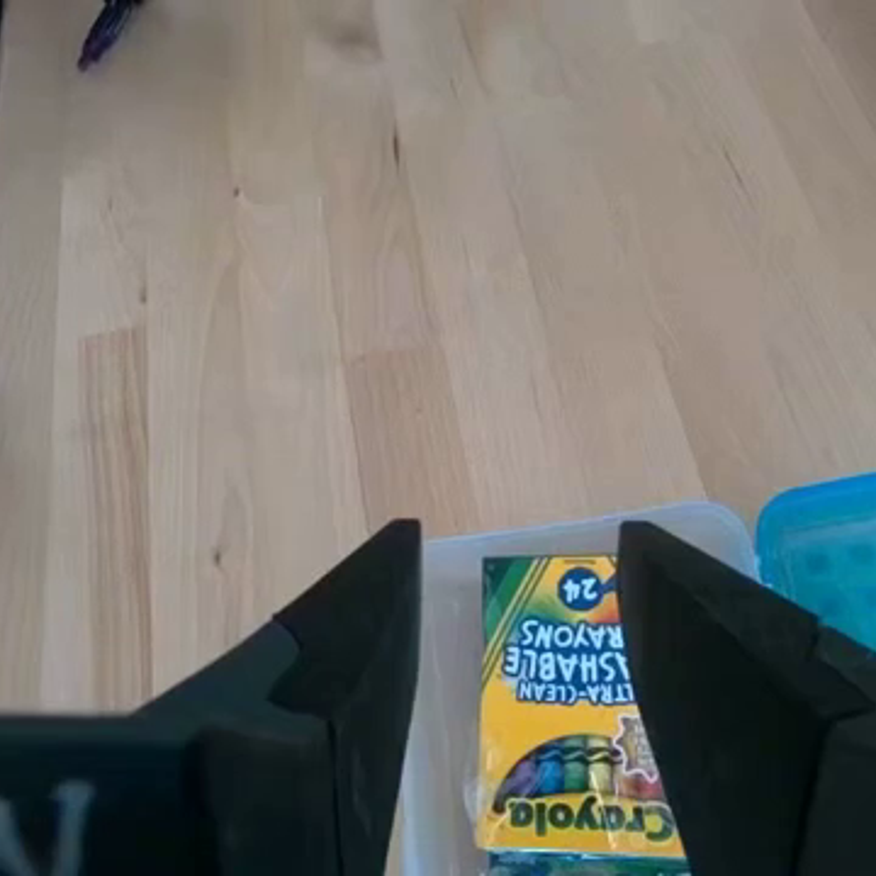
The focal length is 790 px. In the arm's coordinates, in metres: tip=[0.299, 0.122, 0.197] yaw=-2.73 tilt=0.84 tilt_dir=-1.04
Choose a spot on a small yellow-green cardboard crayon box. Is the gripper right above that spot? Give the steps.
Small yellow-green cardboard crayon box: at (568, 706)
Spot straight below the gripper: (540, 729)
Offset right in the image ≈ 0.010 m
Offset up in the image ≈ 0.008 m
Image right, in the arm's axes = (cos(yaw), sin(yaw)) = (cos(-2.73), sin(-2.73)) = (-0.916, -0.400)
Image up, in the arm's axes = (-sin(yaw), cos(yaw)) = (0.400, -0.916)
Move = offset right × image right + offset up × image up = 0.010 × (-0.916, -0.400) + 0.008 × (0.400, -0.916) = (-0.006, -0.011) m
New position = tip + move = (0.299, 0.122) + (-0.006, -0.011) = (0.293, 0.111) m
Length of the move = √((-0.006)² + (-0.011)²) = 0.013 m
Lined up (within 0.02 m)? 0.013 < 0.02, so yes
